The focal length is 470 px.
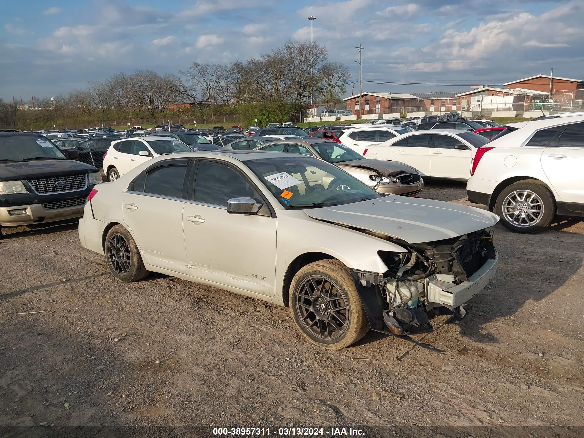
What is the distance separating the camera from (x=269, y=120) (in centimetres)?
6456

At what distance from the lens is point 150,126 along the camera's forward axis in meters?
76.0

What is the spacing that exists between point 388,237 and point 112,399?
2.46m

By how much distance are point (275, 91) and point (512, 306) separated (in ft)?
223

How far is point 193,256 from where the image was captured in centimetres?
502

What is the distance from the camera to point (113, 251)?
6031mm

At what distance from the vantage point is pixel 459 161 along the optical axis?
42.1 feet

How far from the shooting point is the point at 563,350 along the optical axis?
3922 millimetres

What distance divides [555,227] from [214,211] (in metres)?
6.35

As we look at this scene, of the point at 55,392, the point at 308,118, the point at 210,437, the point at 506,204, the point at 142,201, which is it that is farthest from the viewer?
the point at 308,118

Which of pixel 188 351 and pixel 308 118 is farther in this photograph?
pixel 308 118

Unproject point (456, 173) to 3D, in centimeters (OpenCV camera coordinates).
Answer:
(455, -125, 1291)

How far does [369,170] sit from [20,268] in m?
7.01

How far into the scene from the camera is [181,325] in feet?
15.3

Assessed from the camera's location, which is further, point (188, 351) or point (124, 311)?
point (124, 311)

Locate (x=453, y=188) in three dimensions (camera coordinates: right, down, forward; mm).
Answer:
(4664, -870, 13484)

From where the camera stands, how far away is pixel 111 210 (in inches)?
234

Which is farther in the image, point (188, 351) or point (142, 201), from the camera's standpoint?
point (142, 201)

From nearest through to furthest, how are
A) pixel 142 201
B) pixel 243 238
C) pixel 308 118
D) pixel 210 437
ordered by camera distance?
pixel 210 437 < pixel 243 238 < pixel 142 201 < pixel 308 118

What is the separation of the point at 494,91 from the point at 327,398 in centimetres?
8641

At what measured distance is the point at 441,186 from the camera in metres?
14.0

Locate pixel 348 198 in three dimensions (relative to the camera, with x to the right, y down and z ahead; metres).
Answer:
(0.59, -0.21, 4.88)

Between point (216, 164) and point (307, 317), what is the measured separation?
1.97m
